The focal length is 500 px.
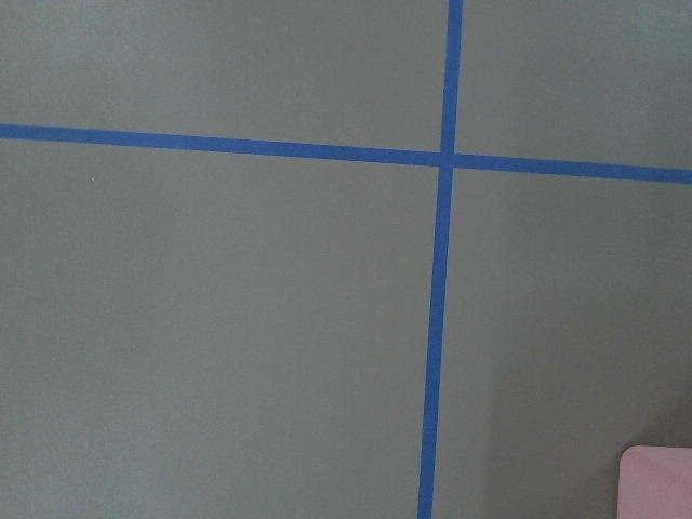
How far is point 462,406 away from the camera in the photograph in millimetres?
348

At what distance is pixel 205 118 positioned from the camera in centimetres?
35.1

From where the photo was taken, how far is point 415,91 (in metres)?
0.352

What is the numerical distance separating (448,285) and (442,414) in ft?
0.292

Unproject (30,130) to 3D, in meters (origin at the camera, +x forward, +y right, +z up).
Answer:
(0.350, -0.221, 0.092)

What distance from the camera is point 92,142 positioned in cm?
35.0

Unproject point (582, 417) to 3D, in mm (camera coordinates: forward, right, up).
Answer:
(348, 163, -108)

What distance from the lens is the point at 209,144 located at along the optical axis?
0.351 meters

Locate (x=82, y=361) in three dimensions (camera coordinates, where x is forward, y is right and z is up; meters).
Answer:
(0.347, -0.182, -0.069)

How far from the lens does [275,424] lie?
0.347 m

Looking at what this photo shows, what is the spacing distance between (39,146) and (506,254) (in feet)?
1.097

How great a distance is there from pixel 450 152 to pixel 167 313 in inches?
8.90

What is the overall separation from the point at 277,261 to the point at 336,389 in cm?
9.8

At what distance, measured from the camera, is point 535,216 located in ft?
1.151

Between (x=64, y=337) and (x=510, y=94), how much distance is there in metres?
0.354

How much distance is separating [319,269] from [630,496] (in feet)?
0.826

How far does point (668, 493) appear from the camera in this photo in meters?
0.284

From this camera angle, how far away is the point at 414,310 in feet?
1.145
